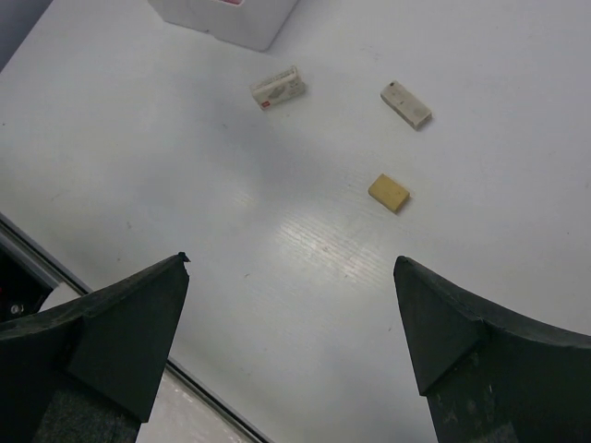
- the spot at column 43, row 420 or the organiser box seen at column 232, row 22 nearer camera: The spot at column 43, row 420
